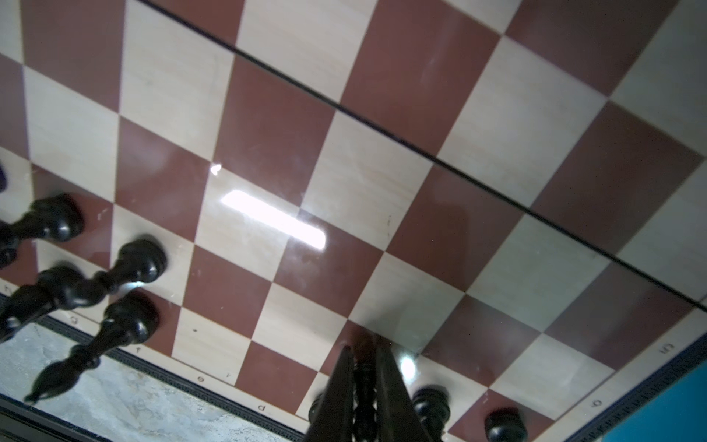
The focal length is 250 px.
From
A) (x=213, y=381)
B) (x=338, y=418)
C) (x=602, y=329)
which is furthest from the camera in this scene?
(x=213, y=381)

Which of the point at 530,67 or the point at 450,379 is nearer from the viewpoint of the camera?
the point at 530,67

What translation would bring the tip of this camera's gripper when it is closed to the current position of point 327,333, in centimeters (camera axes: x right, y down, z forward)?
(-1.3, -0.8, 0.4)

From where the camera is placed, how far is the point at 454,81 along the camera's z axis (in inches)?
2.56

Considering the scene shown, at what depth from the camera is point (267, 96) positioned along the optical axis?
7.1 cm

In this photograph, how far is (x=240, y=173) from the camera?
0.080 metres

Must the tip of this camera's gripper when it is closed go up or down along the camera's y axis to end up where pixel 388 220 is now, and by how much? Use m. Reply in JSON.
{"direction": "up", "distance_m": 0.050}

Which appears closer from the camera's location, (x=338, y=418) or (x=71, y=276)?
(x=338, y=418)

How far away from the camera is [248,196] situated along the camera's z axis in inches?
3.23

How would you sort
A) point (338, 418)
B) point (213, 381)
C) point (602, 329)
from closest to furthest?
point (338, 418)
point (602, 329)
point (213, 381)

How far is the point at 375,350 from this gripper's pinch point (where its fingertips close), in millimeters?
7

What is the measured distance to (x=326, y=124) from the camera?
7.2 cm

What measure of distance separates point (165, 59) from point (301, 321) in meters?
0.090

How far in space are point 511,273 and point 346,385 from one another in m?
0.060

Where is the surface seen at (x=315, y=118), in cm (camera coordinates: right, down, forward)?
(-1.4, -2.7, 7.2)

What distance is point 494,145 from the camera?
69mm

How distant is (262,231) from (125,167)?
5.0 centimetres

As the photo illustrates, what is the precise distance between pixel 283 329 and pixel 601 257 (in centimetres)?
11.2

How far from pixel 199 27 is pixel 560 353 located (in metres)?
0.150

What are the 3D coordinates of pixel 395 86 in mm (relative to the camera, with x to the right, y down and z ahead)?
(9, -33, 67)

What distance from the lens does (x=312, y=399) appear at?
112 millimetres

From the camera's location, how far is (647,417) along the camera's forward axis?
10.9 centimetres

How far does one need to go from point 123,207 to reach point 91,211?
0.046 ft

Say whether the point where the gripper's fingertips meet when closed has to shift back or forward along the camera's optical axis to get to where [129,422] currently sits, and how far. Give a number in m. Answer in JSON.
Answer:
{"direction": "forward", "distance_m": 0.070}

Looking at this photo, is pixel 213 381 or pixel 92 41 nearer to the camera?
pixel 92 41

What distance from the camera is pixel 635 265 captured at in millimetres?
76

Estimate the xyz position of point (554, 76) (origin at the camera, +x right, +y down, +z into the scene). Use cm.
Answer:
(4.8, -3.3, 6.2)
